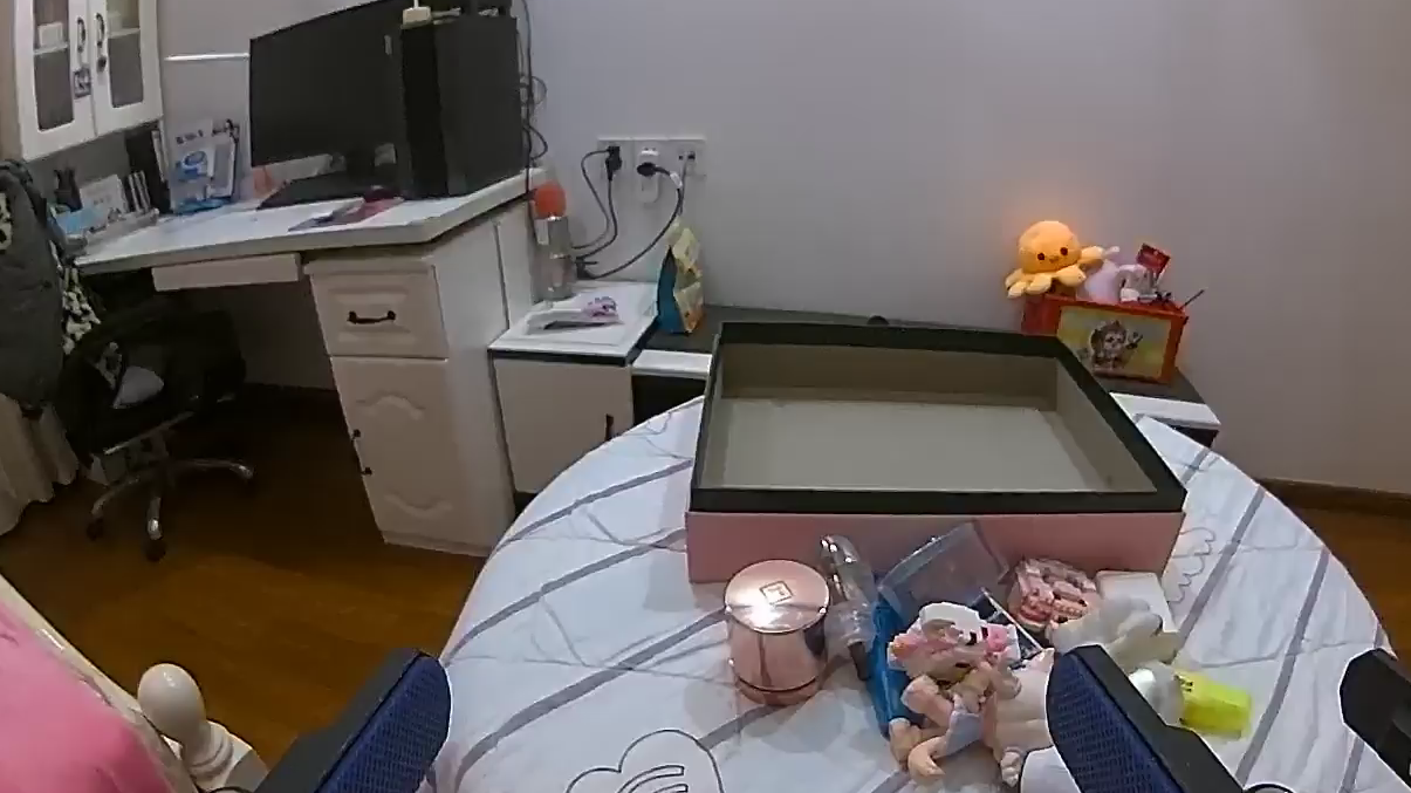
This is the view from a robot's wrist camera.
### Depth estimate for the rose-gold canister at (774, 601), please. (Unit: cm)
30.3

### What is the maximum extent of the rose-gold canister at (774, 601) in cm?
6.6

### How much jaw opening does the rose-gold canister at (774, 601) require in cm?
4.0

### depth from camera for the pink box at (885, 437)
(Unit: cm)
51.6

